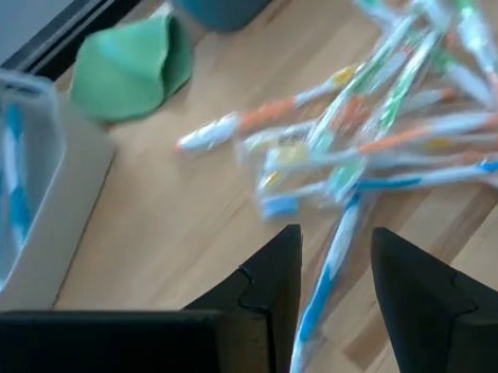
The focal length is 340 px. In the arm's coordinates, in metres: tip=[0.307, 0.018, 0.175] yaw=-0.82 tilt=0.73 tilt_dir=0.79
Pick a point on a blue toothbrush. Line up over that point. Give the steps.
Blue toothbrush: at (325, 278)
Spot straight below the gripper: (324, 289)
Error right in the picture ≈ 0.001 m
Error up in the picture ≈ 0.009 m
Picture right, in the arm's axes = (cos(yaw), sin(yaw)) = (cos(-0.82), sin(-0.82)) = (0.682, -0.731)
Picture up, in the arm's axes = (-sin(yaw), cos(yaw)) = (0.731, 0.682)
Move = error right × picture right + error up × picture up = 0.001 × (0.682, -0.731) + 0.009 × (0.731, 0.682) = (0.007, 0.005) m
Goal = tip + move = (0.307, 0.018) + (0.007, 0.005) = (0.314, 0.023) m
Length of the move = √(0.007² + 0.005²) = 0.009 m
Lined up before the move (within 0.02 m)? 0.009 < 0.02, so yes
